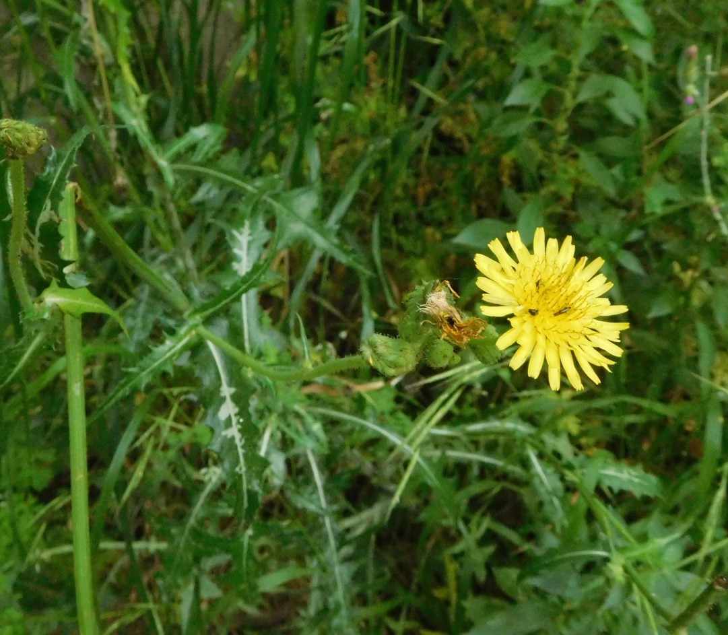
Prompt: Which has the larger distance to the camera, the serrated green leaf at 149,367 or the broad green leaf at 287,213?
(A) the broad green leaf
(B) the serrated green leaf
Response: A

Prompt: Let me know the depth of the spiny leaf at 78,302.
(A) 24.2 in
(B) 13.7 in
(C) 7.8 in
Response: C

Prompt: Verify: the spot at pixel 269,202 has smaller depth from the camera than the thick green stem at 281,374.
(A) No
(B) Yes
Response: A

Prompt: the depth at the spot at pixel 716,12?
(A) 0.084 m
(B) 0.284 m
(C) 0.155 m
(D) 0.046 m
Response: B

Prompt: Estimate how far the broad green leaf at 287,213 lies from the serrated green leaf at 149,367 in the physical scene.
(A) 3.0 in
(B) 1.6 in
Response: A

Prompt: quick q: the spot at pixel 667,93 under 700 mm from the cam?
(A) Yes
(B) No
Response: A

